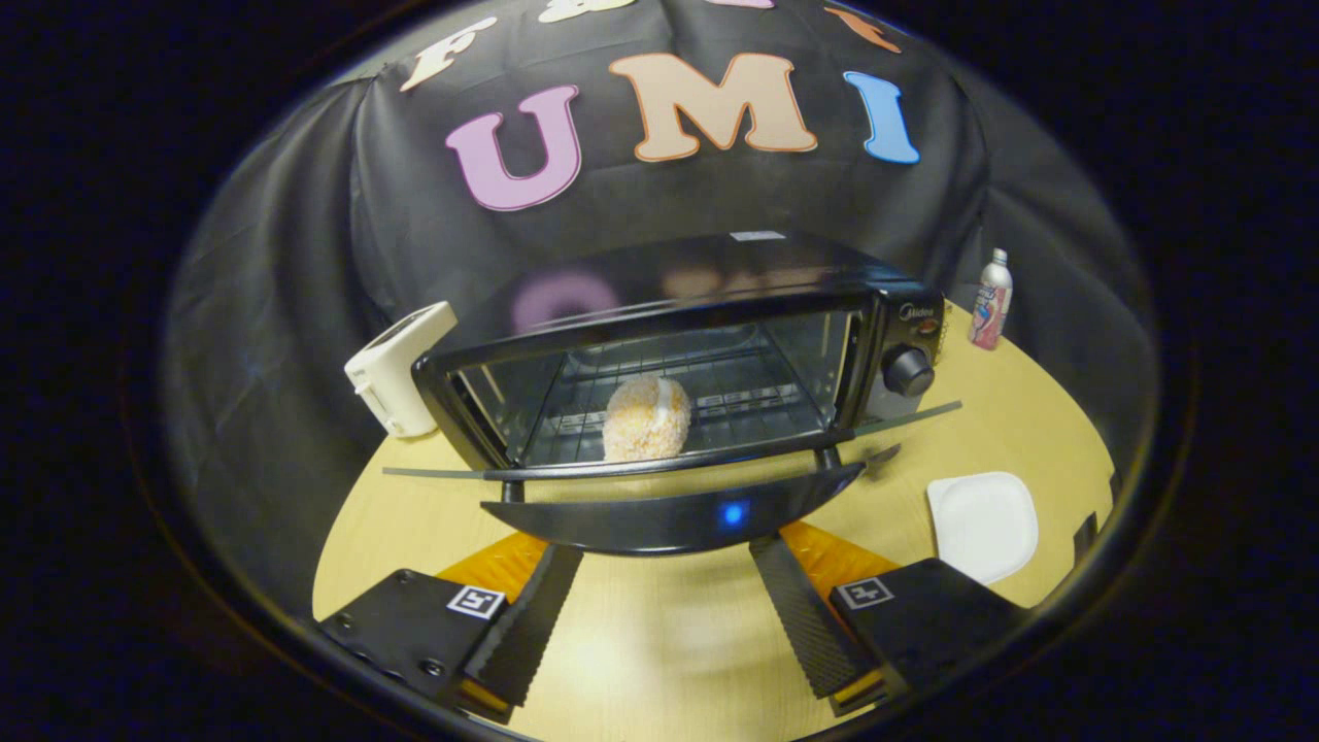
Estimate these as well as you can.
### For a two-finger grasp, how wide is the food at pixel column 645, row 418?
5.5 cm

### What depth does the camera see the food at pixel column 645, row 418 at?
20.4 cm

